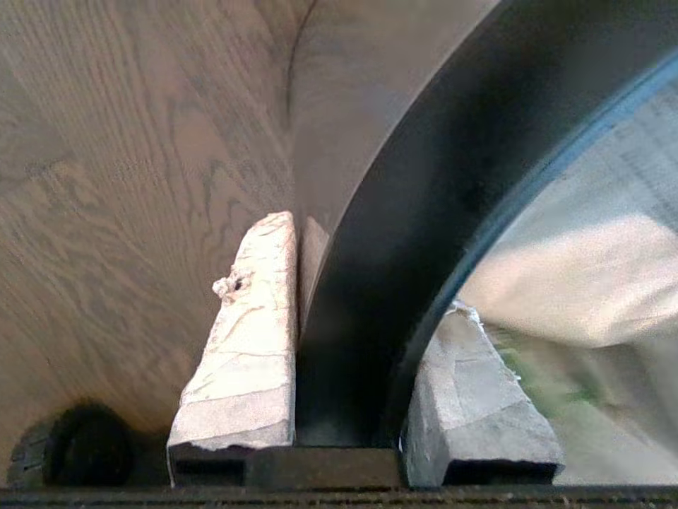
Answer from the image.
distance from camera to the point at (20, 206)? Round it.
43 centimeters

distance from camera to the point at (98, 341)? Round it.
51 centimeters

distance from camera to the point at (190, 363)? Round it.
53 centimeters

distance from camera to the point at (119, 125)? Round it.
40 centimeters

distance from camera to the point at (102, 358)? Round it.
52 centimeters

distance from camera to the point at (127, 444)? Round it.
57 centimeters

